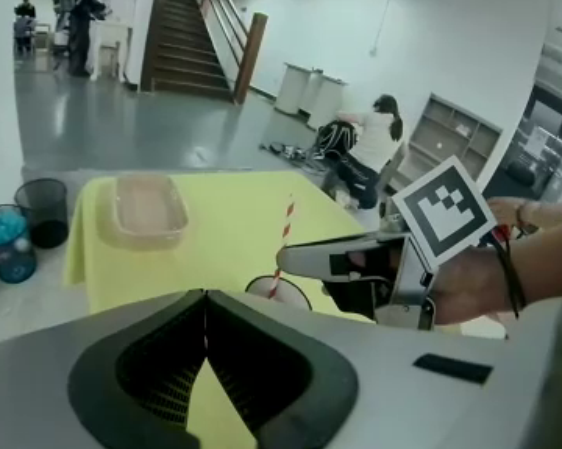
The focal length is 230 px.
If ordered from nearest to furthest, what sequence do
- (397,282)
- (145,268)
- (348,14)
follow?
(397,282), (145,268), (348,14)

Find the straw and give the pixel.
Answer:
(286,229)

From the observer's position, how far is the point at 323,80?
2.978 meters

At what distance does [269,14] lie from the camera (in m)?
3.441

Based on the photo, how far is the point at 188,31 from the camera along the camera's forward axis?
283.1cm

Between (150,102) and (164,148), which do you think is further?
(150,102)

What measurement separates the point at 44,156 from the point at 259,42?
2.934 metres

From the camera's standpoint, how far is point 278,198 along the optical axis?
0.617 metres

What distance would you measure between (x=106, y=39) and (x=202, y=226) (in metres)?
3.397

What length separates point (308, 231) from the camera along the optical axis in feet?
1.857

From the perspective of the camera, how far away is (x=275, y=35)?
3505mm

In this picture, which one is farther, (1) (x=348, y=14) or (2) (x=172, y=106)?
(1) (x=348, y=14)

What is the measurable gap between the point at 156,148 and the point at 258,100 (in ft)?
9.267

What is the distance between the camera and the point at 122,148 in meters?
1.156

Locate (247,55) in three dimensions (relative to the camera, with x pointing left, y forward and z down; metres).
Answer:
(0.321, 2.603, -2.211)

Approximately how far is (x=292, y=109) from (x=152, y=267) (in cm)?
369.8

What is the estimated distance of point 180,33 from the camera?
8.889ft

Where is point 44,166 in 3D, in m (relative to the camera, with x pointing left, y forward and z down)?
(1.120, 0.739, -0.235)
